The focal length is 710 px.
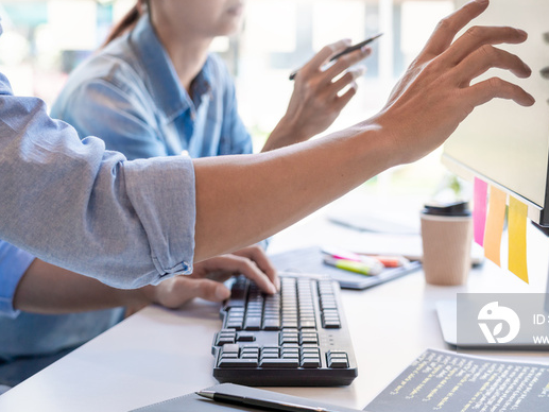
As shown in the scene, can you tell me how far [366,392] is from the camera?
2.23 ft

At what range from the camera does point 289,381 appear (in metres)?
0.69

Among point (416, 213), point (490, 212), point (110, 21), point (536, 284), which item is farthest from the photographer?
point (110, 21)

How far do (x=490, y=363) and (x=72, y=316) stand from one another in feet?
2.76

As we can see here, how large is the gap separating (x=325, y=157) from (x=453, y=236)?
1.61 ft

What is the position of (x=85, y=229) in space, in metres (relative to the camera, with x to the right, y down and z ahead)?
(-0.16, 0.02, 0.60)

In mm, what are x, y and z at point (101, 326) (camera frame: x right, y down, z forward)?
(-334, 233, 1379)

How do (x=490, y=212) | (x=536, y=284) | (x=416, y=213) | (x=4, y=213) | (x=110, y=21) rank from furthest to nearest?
(x=110, y=21) → (x=416, y=213) → (x=536, y=284) → (x=490, y=212) → (x=4, y=213)

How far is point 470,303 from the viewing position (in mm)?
958

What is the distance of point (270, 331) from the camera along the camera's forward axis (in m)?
0.81

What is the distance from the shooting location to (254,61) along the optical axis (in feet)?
12.1

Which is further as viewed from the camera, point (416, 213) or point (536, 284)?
point (416, 213)

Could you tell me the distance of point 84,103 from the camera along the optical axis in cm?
138

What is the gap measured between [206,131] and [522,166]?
3.58 feet

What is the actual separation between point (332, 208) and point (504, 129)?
0.99 m

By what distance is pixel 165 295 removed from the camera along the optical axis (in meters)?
0.97

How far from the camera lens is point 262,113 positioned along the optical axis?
12.4 feet

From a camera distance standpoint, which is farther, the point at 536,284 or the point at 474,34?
the point at 536,284

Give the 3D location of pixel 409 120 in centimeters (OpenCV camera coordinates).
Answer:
(13, -8, 66)

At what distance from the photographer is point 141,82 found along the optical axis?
1.50 m

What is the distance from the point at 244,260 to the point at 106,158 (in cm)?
41

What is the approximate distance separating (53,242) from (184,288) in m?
0.37

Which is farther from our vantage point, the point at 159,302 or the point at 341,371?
the point at 159,302
